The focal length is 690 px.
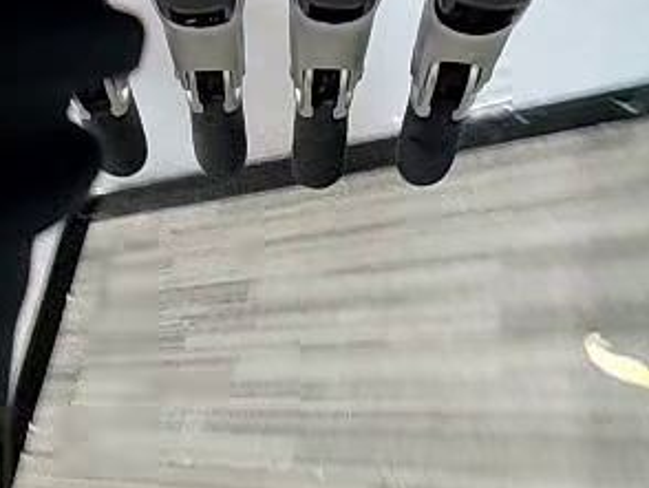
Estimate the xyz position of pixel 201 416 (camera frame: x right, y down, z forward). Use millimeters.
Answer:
(-158, 220, 866)

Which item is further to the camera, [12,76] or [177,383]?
[177,383]

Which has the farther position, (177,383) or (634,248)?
(177,383)

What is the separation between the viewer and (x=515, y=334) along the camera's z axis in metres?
0.73

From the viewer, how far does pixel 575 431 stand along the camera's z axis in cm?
65.6

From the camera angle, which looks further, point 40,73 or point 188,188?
point 188,188

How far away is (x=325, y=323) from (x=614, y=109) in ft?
1.23

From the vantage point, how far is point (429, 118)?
162mm

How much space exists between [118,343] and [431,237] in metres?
0.48

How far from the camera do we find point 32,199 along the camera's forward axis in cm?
6.4

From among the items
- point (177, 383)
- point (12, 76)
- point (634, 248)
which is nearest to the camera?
point (12, 76)

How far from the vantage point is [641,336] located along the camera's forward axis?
0.67 m

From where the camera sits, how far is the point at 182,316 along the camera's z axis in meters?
0.95

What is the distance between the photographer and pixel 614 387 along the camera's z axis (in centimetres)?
65.9

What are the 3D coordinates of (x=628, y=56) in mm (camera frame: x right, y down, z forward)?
(272, -166, 690)

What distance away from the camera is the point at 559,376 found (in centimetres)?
68.5

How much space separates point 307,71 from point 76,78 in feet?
0.32

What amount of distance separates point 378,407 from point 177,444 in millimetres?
280

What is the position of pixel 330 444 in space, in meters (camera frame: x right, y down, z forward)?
(0.006, 0.225, 0.765)

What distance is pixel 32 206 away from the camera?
0.213 ft

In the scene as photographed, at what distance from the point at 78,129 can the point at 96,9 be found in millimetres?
12

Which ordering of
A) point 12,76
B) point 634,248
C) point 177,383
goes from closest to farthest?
1. point 12,76
2. point 634,248
3. point 177,383

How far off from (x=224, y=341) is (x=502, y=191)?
387 mm
